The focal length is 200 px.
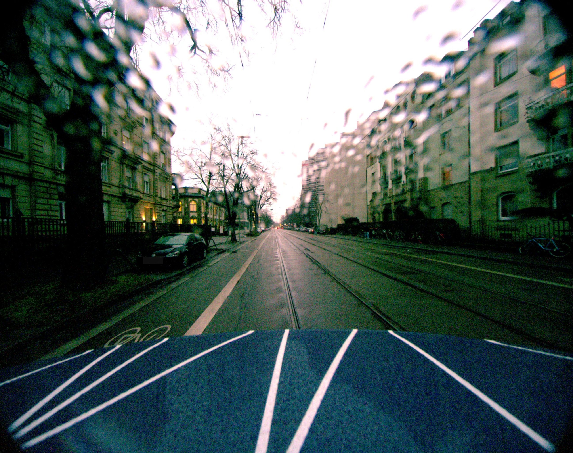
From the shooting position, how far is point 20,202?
11637 mm

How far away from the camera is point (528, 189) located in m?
13.7

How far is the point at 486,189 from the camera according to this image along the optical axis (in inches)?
649

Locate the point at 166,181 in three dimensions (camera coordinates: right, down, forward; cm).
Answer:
(-1631, -630, 2712)

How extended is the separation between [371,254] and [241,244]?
12597mm

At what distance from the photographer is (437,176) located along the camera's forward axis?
2130cm

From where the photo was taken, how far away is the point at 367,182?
37.4m

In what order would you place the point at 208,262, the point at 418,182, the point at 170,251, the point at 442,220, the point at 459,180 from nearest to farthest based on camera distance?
the point at 170,251 < the point at 208,262 < the point at 442,220 < the point at 459,180 < the point at 418,182

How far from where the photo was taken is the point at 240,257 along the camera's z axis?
38.8 feet

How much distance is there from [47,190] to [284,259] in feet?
52.5

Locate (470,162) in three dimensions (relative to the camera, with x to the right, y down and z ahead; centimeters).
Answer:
(1607, -583, 1768)

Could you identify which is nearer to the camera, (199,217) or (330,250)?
(330,250)

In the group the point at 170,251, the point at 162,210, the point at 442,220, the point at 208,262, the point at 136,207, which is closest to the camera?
the point at 170,251

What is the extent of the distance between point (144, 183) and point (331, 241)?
22.0 meters

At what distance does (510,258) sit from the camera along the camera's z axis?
29.3ft

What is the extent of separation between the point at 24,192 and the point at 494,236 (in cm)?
3226

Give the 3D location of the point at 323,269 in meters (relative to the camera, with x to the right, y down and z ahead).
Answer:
(1.41, 1.57, 7.83)

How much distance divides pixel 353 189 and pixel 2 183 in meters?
51.9

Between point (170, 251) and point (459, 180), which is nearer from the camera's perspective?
point (170, 251)

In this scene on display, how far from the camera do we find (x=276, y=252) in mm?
13213

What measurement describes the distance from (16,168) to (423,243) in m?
26.5

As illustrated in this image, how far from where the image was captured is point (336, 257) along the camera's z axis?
10.5m

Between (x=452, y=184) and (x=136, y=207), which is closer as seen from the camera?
(x=452, y=184)
